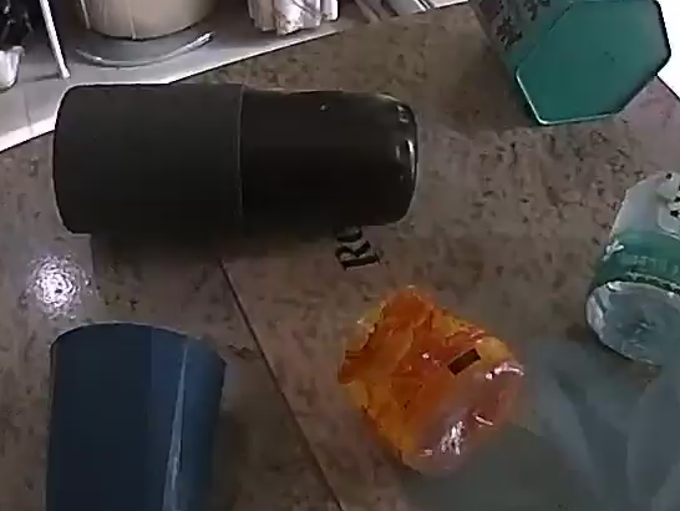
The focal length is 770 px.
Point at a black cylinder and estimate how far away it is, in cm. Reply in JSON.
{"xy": [145, 158], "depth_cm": 33.2}
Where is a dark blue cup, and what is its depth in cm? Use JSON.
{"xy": [137, 395], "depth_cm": 27.1}
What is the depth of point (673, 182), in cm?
37.0
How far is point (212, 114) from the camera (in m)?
0.341
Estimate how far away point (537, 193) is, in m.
0.435
